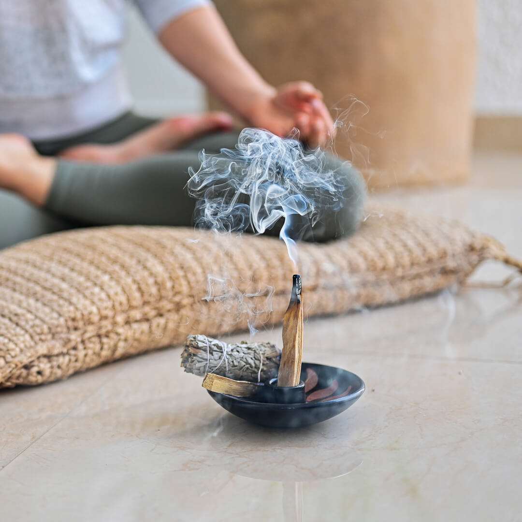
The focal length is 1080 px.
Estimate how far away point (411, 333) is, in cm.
114.1
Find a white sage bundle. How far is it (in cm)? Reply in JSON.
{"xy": [230, 359], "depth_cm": 90.1}
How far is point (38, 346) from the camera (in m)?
1.010
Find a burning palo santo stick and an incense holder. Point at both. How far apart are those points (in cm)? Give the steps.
Burning palo santo stick: pixel (293, 339), depth ≈ 87.4 cm
Incense holder: pixel (305, 411), depth ≈ 85.6 cm
Gap in the image plane ≈ 5.7 cm
Depth gap = 87.4 - 85.6 = 1.8 cm
Distance = √(gap in the image plane² + depth gap²) = √(5.7² + 1.8²) = 6.0 cm
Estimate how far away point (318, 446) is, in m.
0.867
